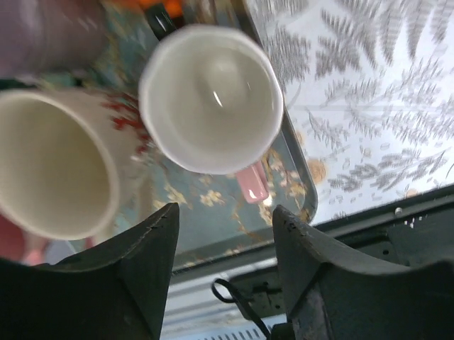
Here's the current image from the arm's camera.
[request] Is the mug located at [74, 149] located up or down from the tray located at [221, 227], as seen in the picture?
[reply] up
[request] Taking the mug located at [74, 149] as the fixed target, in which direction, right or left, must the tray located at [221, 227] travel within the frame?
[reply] left
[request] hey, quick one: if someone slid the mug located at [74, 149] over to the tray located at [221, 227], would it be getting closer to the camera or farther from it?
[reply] farther
